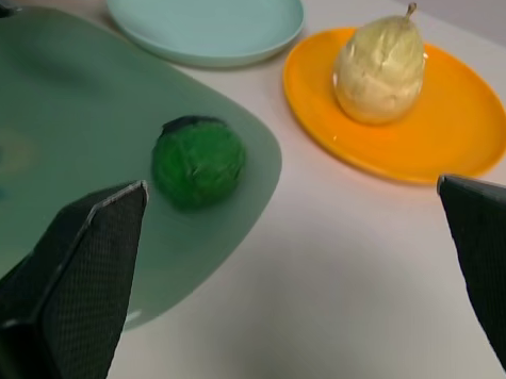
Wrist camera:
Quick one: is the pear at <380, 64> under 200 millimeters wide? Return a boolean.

true

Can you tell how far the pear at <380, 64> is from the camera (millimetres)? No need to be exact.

303 millimeters

